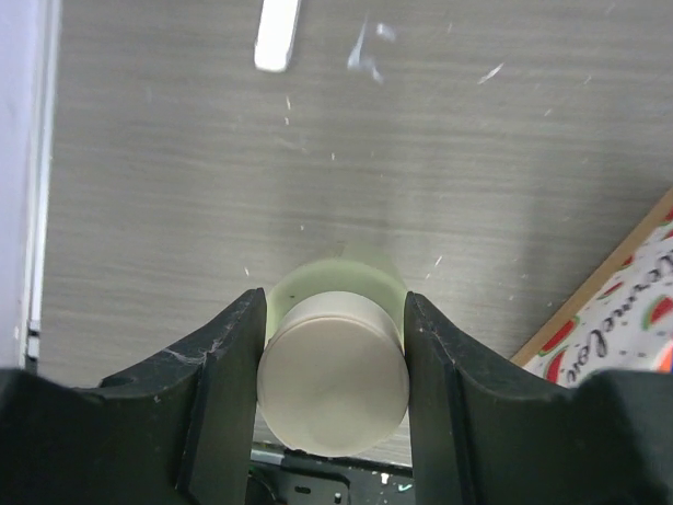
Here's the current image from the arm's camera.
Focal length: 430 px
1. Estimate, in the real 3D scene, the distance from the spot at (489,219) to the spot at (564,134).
~3.9 inches
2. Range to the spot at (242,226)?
~16.4 inches
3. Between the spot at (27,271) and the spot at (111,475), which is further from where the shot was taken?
the spot at (27,271)
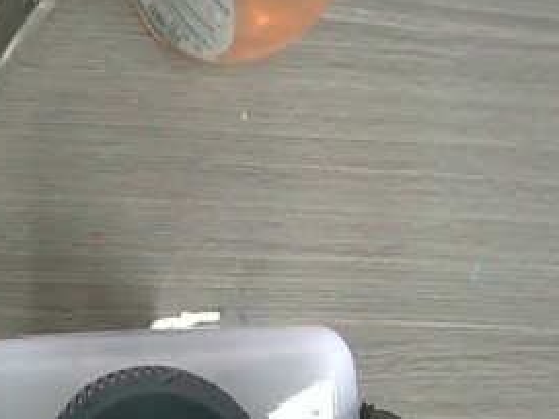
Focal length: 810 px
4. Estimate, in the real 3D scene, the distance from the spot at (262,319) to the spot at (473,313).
~4.0 inches
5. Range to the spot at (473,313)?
~15.3 inches
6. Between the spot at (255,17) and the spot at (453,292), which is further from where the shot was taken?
the spot at (453,292)
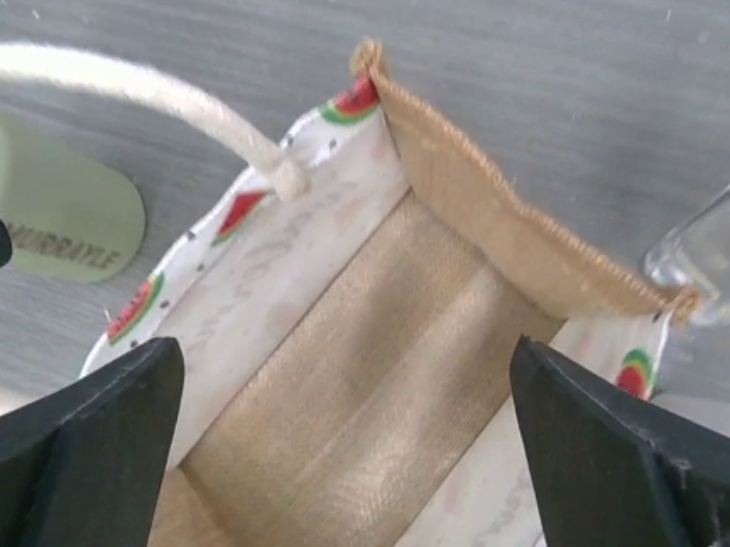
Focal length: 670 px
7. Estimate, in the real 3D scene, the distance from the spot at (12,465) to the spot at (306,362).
~11.1 inches
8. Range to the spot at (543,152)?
~13.9 inches
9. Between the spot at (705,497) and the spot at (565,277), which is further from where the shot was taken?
the spot at (565,277)
